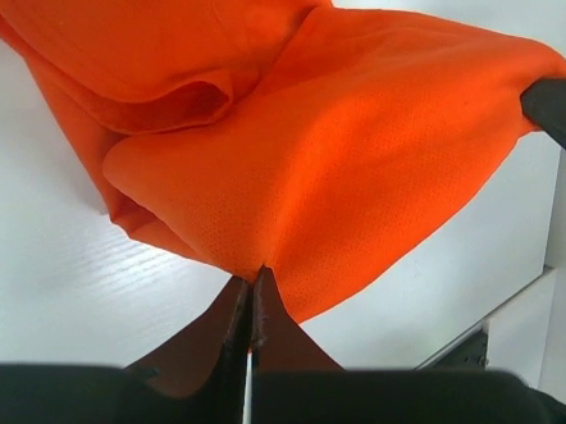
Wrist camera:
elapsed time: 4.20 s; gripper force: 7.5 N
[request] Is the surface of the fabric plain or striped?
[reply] Plain
[request] Find the depth of the surface at x=263, y=24.
[reply] About 29.6cm.
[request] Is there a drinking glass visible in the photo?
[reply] No, there is not.
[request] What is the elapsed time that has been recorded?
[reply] The recorded elapsed time is 4.20 s.
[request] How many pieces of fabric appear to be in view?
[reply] One piece
